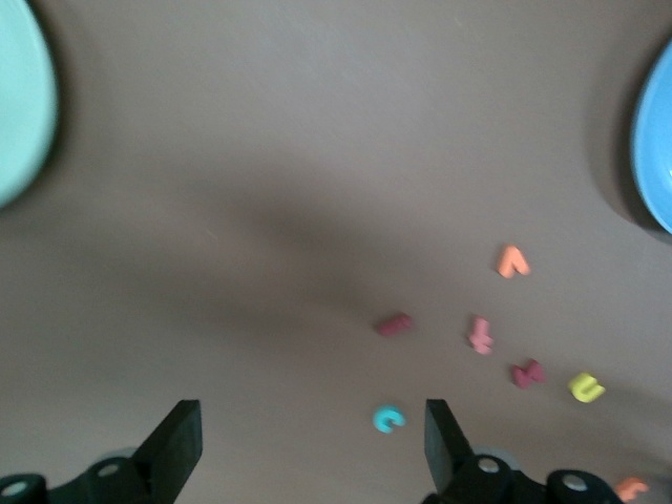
### How far off is the plate @ (28, 100) from the hand's fingertips?
27.9 centimetres

